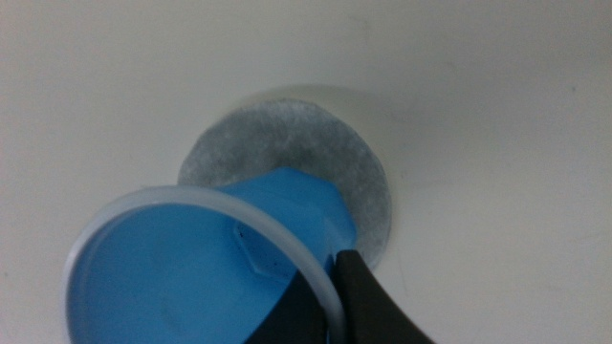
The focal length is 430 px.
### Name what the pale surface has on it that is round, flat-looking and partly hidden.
A grey disc

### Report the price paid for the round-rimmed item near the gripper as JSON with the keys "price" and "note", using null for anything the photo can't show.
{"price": null, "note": "The price can't be told from the photo."}

### Need depth of the cup @ (191, 277) from the camera. Reply in plain English.
The cup @ (191, 277) sits 15.9 centimetres from the camera.

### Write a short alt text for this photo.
Blue cup by a black gripper

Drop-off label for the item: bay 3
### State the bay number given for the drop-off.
The drop-off is bay 3.

